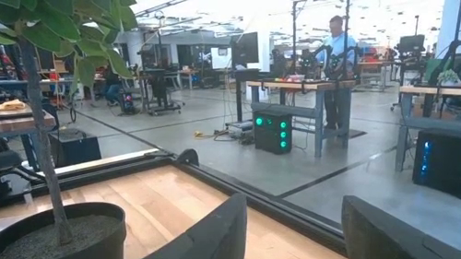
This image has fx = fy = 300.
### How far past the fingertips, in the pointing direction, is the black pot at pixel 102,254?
15.1 cm

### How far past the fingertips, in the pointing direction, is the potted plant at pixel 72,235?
18.0 cm

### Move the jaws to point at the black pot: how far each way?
left 17.7 cm, down 13.4 cm

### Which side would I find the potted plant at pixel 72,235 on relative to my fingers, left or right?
left

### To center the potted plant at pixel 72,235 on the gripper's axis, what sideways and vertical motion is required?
left 22.5 cm, down 13.1 cm

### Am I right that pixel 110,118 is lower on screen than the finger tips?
no

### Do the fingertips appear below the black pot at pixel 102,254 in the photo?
no

